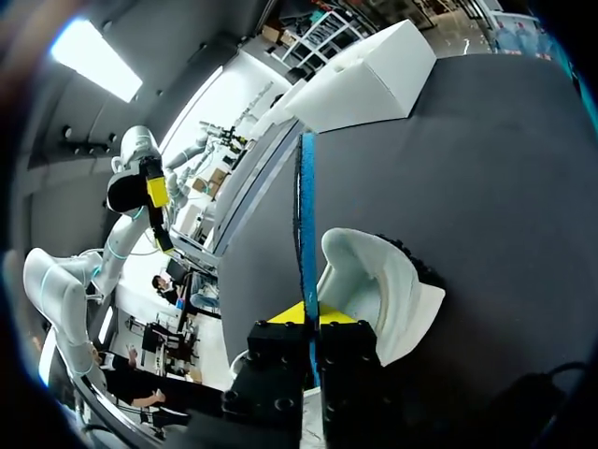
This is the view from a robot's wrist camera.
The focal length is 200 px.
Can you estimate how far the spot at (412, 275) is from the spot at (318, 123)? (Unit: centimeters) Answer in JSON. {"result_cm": 53.9}
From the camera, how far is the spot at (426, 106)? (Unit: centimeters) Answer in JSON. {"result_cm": 27.0}
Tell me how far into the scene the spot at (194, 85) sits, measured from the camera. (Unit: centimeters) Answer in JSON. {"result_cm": 289.8}
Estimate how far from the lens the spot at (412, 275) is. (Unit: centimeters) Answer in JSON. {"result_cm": 12.4}
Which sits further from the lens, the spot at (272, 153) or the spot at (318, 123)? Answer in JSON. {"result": "spot at (272, 153)"}
